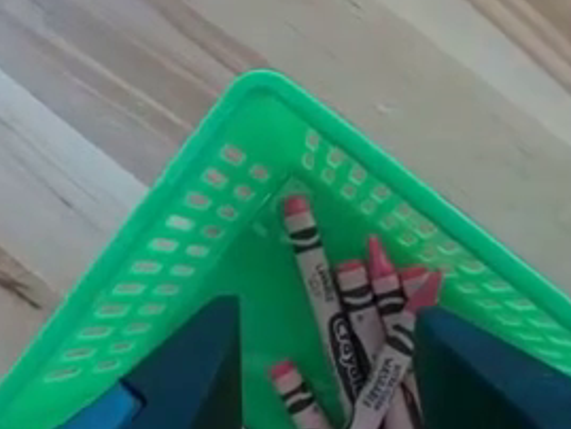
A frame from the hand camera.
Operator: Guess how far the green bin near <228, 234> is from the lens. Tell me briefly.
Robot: Roughly 8.2 inches.
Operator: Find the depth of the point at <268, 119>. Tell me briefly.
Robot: Depth: 6.6 inches.
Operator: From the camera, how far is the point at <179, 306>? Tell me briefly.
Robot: Roughly 8.3 inches from the viewpoint.
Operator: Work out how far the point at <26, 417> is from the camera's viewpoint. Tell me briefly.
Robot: Roughly 6.6 inches.
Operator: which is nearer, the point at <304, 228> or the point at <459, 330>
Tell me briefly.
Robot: The point at <459, 330>, it seems.
